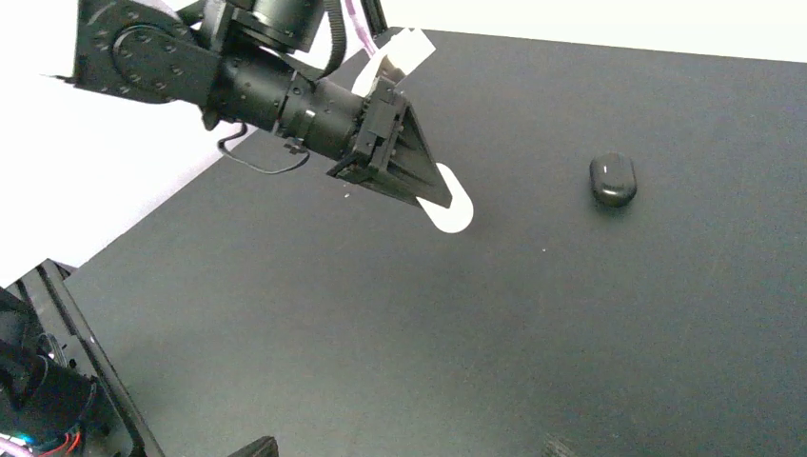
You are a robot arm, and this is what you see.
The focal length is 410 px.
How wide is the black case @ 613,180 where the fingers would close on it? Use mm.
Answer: ~40 mm.
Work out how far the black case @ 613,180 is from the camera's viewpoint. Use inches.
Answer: ~15.2 in.
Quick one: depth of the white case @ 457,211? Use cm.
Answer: ~36.5 cm.
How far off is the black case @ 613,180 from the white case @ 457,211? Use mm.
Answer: ~156 mm.
